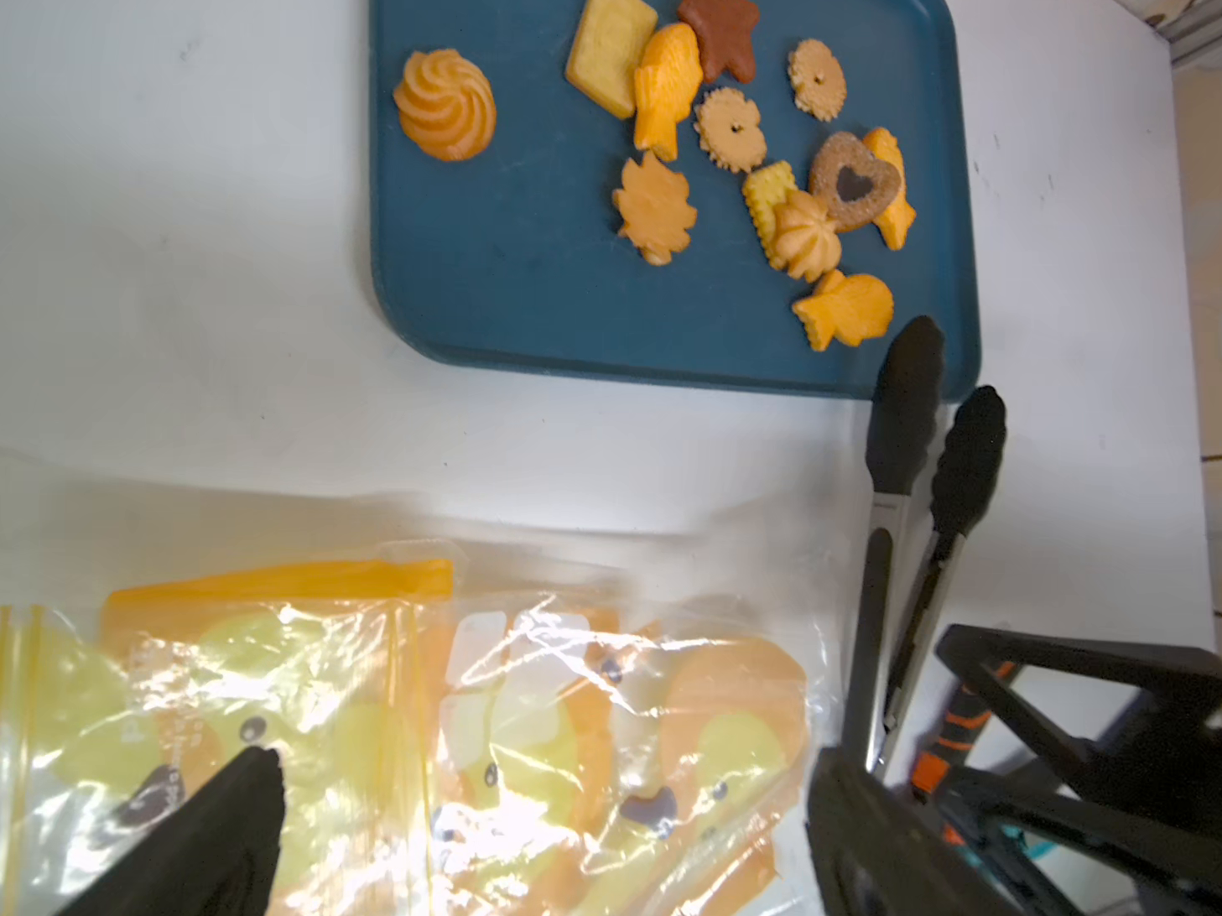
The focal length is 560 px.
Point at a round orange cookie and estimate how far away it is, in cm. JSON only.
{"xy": [444, 91], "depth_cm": 22.0}
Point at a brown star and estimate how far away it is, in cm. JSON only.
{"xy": [713, 10], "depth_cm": 27.5}
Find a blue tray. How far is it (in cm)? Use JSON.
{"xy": [512, 283], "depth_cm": 24.1}
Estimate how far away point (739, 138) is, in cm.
28.9
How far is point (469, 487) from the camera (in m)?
0.230
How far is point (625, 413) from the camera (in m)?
0.263
